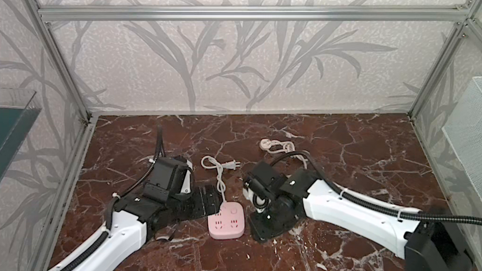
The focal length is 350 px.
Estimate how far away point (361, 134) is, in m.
1.185
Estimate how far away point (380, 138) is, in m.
1.183
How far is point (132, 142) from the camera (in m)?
1.168
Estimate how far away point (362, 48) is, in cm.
108.4
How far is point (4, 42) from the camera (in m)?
0.861
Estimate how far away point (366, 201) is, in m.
0.541
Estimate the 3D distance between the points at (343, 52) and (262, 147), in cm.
39.5
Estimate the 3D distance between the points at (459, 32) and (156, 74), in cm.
93.3
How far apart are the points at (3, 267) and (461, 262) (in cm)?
97.3
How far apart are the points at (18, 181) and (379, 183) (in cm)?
102.6
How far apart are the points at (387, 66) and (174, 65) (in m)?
0.700
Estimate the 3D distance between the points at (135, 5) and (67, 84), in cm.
36.9
